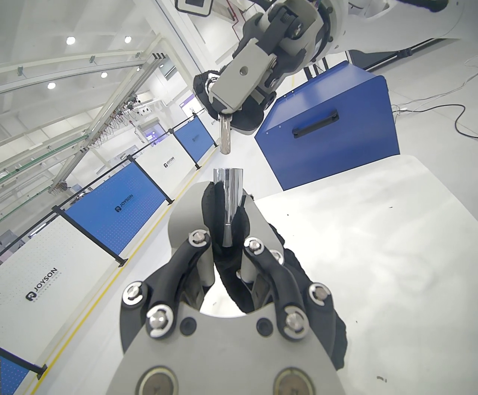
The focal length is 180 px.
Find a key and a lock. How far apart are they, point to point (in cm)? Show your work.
Key: pixel (224, 136), depth ~ 12.7 cm
Lock: pixel (226, 190), depth ~ 11.7 cm
Difference in the image plane ~ 3.9 cm
Depth difference = 12.7 - 11.7 = 1.0 cm
Distance = sqrt(difference in the image plane**2 + depth difference**2) = sqrt(3.9**2 + 1.0**2) = 4.0 cm
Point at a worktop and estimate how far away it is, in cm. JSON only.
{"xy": [374, 243], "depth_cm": 34.8}
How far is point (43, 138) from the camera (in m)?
4.394
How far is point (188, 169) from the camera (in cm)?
453.7
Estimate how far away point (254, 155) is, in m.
3.098
